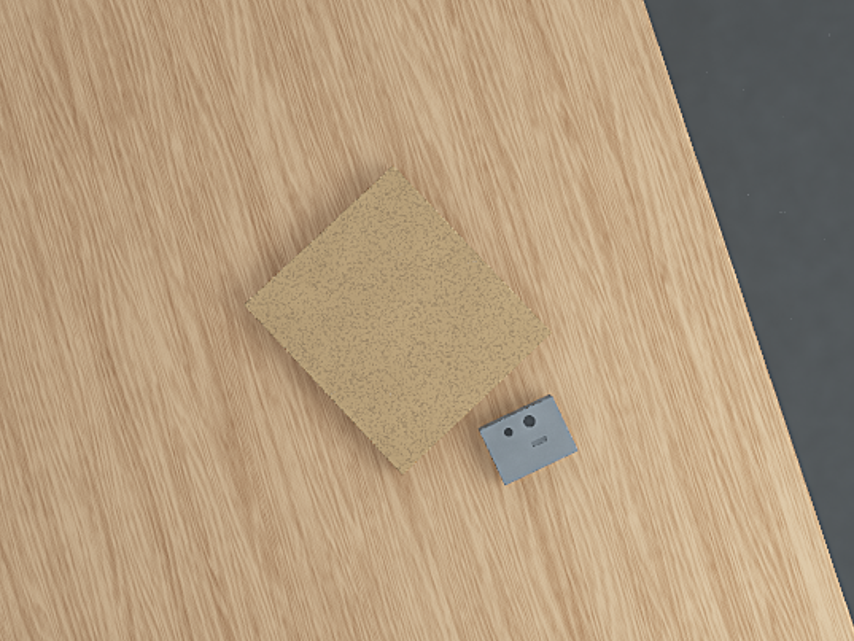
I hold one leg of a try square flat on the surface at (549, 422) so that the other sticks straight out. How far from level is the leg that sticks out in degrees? 90°
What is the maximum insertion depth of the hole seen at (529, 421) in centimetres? 0.7cm
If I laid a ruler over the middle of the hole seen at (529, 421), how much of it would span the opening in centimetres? 1.0cm
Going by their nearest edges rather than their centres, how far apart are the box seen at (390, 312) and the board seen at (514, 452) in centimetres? 1.7cm
